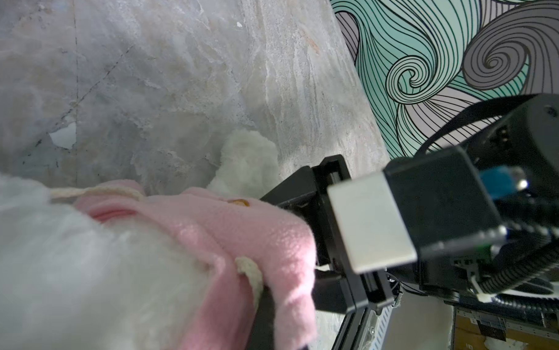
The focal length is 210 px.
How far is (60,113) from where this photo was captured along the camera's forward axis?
15.8cm

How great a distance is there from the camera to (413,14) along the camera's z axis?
48.4cm

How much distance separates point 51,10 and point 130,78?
0.07 metres

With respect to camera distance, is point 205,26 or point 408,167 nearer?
point 408,167

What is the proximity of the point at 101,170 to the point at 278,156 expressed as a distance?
0.668 feet

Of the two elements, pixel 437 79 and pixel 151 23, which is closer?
pixel 151 23

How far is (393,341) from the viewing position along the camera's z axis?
1.442 ft

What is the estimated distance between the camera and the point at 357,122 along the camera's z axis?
49.1 cm

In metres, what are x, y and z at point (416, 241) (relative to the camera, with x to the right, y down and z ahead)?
(0.044, 0.020, 0.067)

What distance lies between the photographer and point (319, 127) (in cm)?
38.7

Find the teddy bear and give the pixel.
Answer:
[78, 260]

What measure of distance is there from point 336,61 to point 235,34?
268 mm

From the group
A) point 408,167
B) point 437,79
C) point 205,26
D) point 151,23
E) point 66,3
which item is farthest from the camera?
point 437,79

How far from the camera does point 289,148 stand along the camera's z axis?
325 mm

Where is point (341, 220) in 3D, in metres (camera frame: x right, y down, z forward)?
(0.022, 0.015, 0.074)

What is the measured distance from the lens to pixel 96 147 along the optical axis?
6.66 inches

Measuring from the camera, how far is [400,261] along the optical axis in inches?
2.69

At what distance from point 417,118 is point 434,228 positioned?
0.63m
